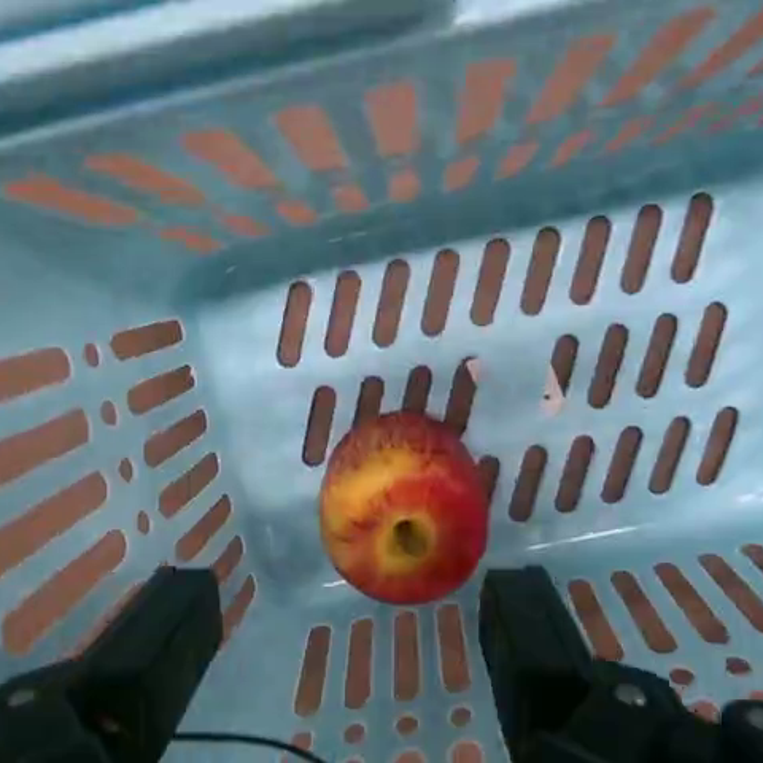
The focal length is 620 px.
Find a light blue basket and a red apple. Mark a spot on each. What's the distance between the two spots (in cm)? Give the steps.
Light blue basket: pixel (196, 234), depth: about 20.6 cm
Red apple: pixel (401, 501), depth: about 22.2 cm
Difference in the image plane: about 11.6 cm
Depth difference = 22.2 - 20.6 = 1.6 cm
Straight-line distance = sqrt(difference in the image plane^2 + depth difference^2) = sqrt(11.6^2 + 1.6^2) = 11.7 cm
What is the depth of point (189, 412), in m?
0.25
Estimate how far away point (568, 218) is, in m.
0.26
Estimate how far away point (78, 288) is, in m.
0.18
